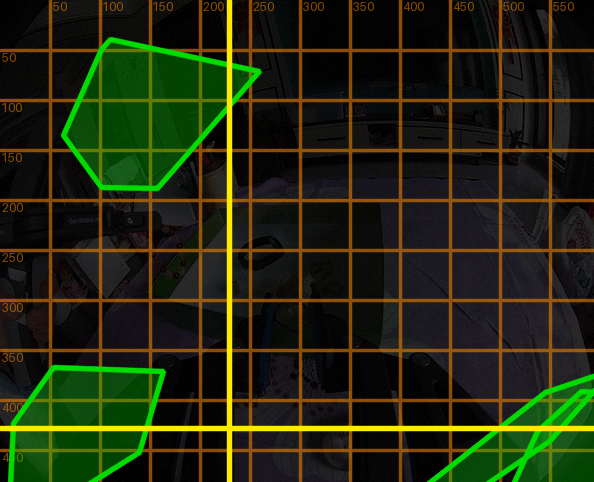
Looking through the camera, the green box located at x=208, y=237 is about 0.4 m away.
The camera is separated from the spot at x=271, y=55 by 1.6 m.
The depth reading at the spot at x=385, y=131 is 1.7 m.
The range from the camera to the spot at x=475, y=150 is 1.4 m.
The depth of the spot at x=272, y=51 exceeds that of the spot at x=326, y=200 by 1.0 m.
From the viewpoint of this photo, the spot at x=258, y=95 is 1.8 m away.
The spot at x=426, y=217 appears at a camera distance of 0.4 m.
